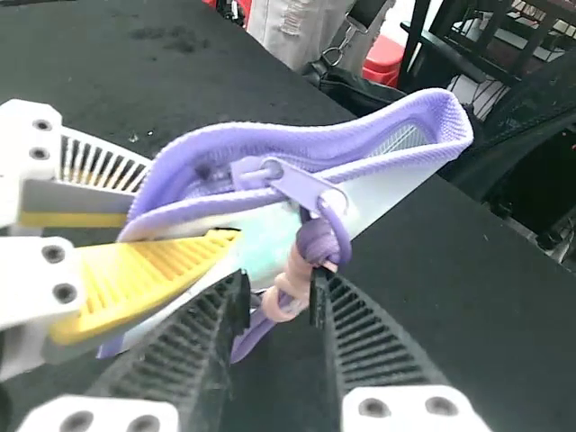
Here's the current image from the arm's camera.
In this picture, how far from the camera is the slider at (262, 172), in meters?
Around 0.118 meters.
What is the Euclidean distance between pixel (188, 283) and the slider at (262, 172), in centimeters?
Around 4.4 centimeters.
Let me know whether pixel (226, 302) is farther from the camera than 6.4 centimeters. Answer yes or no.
Yes.
